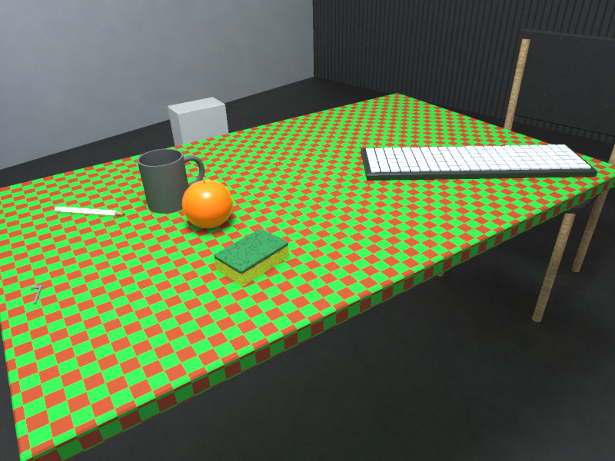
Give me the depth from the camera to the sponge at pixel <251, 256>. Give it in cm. 65.4
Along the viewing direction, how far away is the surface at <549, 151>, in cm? 95.7
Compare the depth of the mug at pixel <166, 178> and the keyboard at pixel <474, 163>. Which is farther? keyboard
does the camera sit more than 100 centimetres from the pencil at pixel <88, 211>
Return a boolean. false
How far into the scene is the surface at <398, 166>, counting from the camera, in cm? 92.2
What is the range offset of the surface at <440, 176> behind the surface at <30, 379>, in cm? 38.0
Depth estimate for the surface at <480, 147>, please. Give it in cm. 98.5
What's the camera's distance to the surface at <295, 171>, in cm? 94.5
